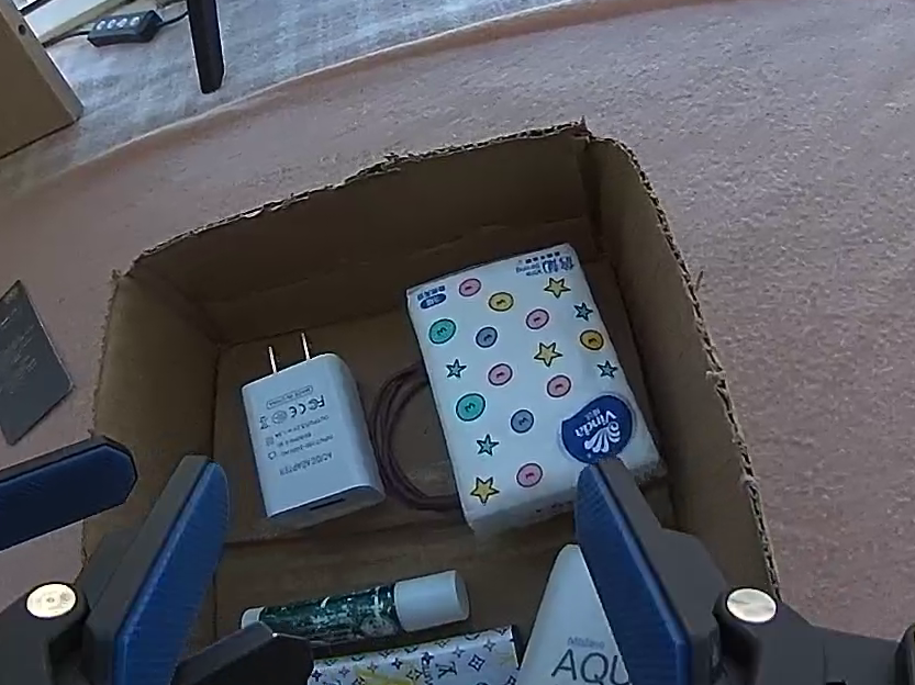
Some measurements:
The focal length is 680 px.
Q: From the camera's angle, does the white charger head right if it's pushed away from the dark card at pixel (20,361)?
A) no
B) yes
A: B)
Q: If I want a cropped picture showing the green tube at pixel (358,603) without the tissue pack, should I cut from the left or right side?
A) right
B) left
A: A)
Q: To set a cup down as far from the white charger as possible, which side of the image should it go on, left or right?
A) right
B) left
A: A)
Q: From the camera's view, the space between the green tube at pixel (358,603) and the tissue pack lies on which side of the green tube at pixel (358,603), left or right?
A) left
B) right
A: B)
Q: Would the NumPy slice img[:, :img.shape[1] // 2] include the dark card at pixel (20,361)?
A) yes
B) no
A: A)
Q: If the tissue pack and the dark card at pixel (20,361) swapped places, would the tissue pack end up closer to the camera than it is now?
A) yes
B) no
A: B)
